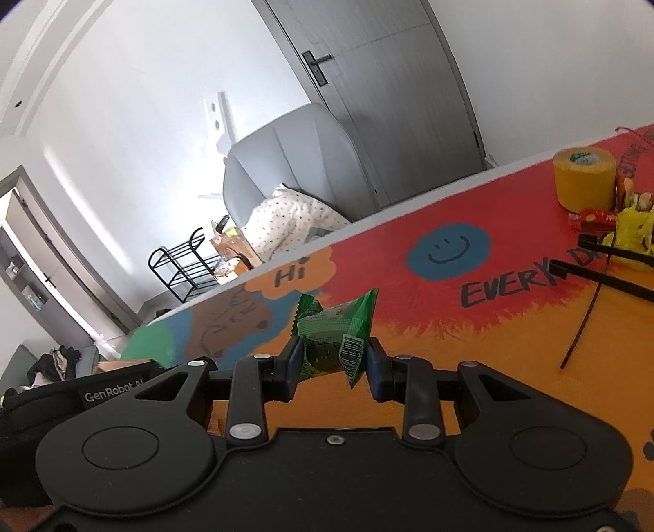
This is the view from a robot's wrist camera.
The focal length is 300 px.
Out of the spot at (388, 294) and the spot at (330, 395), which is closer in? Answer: I'd say the spot at (330, 395).
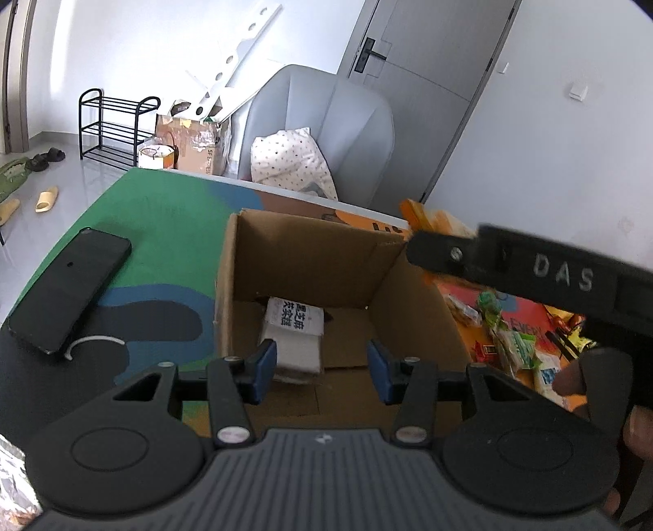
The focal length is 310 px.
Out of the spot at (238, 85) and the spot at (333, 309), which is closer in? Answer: I'd say the spot at (333, 309).
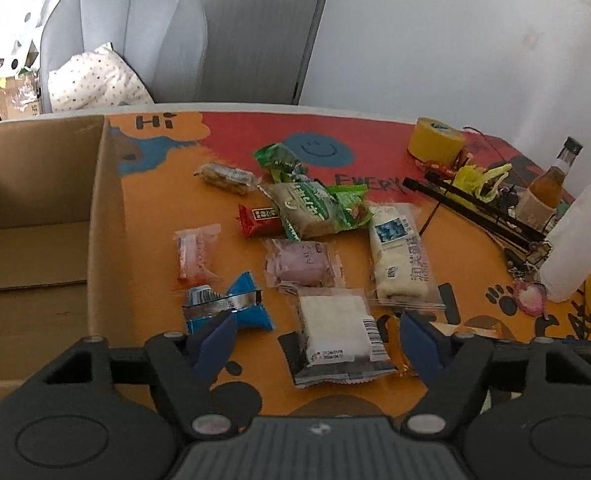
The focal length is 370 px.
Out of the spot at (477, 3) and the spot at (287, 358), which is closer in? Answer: I'd say the spot at (287, 358).
